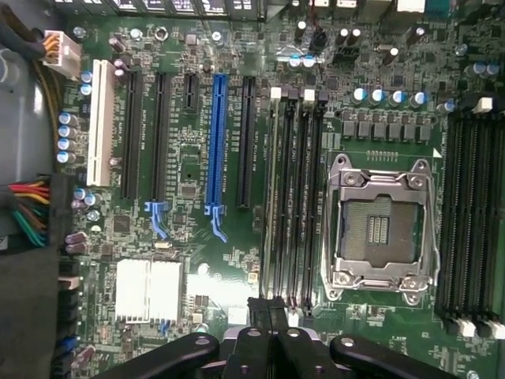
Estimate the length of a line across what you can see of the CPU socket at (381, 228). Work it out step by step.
Real size ≈ 8.2 cm
Edge pixels: (378, 289), (385, 171)
Apparent size = √((385 - 378)² + (289 - 171)²) = 118 px
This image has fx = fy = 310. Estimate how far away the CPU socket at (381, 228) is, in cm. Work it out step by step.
Distance from the camera = focal length · real size / apparent size = 310 · 8.2 / 118 = 21.5 cm
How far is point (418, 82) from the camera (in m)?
0.22
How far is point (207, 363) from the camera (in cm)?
8.8
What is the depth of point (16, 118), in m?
0.19
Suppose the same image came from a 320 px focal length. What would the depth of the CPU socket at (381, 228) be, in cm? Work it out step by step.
Distance from the camera = focal length · real size / apparent size = 320 · 8.2 / 118 = 22.2 cm
